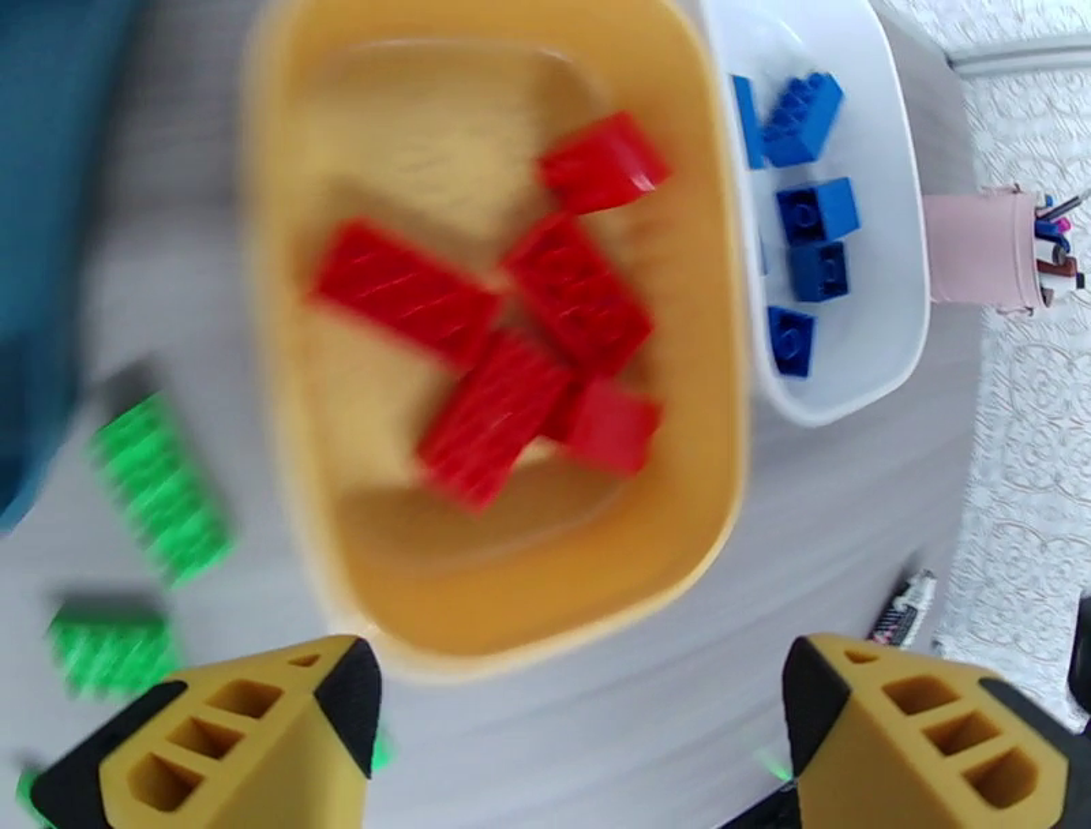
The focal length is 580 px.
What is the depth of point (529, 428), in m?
0.22
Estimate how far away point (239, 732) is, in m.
0.05
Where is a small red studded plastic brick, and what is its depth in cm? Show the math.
Position in the image: (372, 272)
Opposite edges: (389, 329), (427, 256)
Apparent size = √((427 - 389)² + (329 - 256)²) = 82 px
Real size ≈ 2.8 cm
Depth = focal length × real size / apparent size = 580 × 2.8 / 82 = 19.8 cm
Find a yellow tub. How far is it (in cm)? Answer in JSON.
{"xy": [402, 113], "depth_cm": 19.6}
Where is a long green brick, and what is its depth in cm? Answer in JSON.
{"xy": [168, 505], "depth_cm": 16.1}
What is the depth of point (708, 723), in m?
0.35
